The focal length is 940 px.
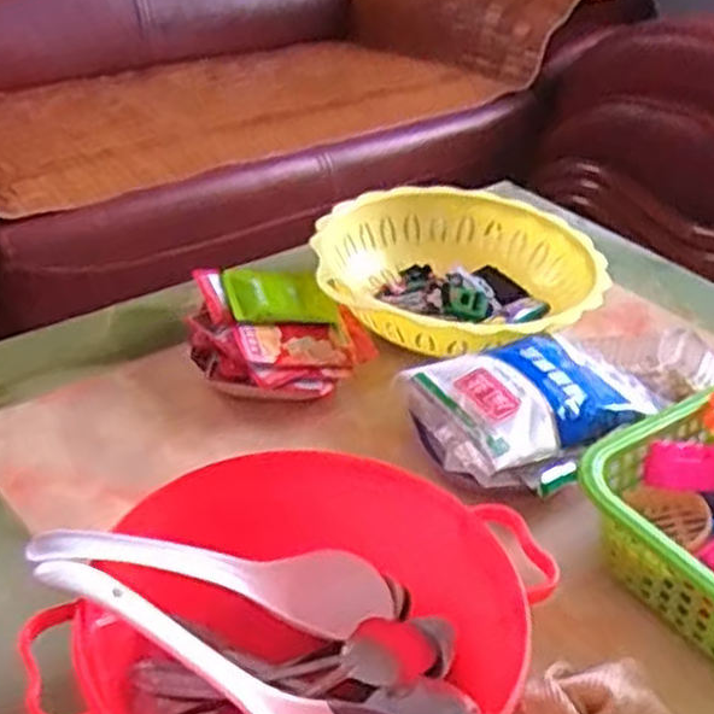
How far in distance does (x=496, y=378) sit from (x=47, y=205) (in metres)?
0.70

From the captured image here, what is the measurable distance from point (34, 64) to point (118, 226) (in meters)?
0.60

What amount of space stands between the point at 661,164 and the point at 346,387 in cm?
95.0

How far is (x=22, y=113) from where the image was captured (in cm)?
141.0

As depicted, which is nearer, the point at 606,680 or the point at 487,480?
the point at 606,680

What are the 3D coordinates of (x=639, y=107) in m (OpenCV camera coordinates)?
(0.437, -0.384, 1.474)

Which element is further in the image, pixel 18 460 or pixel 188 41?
pixel 188 41

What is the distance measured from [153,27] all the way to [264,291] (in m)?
1.15

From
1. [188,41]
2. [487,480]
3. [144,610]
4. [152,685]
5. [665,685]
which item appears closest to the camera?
[144,610]

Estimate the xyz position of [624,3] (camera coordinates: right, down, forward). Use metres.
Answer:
(0.471, -0.623, 1.687)

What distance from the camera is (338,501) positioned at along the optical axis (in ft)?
1.80

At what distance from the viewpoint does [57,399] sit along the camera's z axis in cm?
71.1

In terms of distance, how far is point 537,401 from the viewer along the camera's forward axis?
65.4 cm

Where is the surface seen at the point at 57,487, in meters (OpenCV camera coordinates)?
(-0.204, 0.089, 0.635)

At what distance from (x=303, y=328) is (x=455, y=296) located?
0.14 m

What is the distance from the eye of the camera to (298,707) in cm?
47.5

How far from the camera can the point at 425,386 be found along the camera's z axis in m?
0.68

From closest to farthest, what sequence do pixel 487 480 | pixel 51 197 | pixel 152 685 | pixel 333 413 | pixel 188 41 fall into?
pixel 152 685 → pixel 487 480 → pixel 333 413 → pixel 51 197 → pixel 188 41

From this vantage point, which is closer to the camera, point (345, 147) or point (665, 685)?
point (665, 685)

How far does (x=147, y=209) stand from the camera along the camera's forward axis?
4.021 ft

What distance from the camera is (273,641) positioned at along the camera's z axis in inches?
20.73

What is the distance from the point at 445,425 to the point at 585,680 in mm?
219

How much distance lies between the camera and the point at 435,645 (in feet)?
1.72
